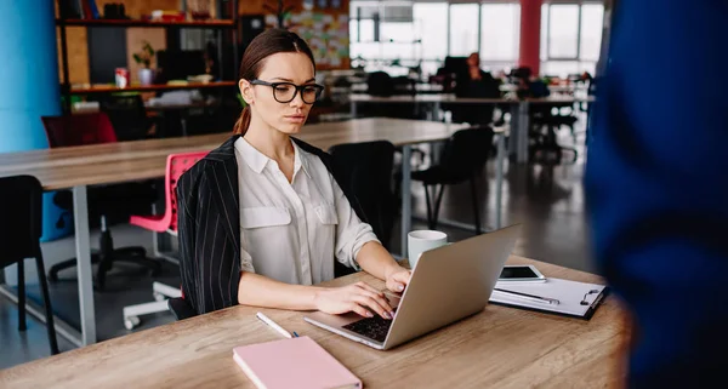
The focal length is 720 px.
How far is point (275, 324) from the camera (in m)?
1.572
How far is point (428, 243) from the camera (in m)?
1.850
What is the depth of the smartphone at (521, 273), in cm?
194.4
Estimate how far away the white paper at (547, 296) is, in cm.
179.8
